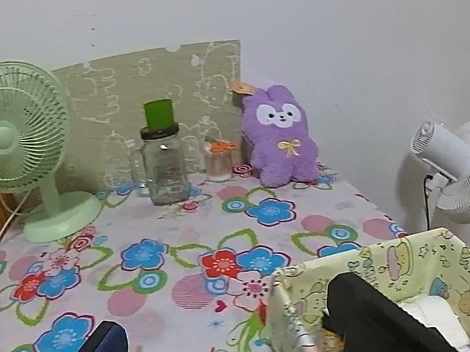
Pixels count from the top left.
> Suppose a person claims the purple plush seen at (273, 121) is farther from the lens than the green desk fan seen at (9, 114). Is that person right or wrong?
right
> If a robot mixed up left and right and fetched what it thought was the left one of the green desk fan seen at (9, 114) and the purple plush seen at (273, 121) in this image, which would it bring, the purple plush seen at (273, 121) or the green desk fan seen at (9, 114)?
the purple plush
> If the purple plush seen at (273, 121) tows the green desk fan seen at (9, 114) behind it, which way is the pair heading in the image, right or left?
right
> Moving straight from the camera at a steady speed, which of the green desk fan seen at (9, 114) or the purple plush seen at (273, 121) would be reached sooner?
the green desk fan
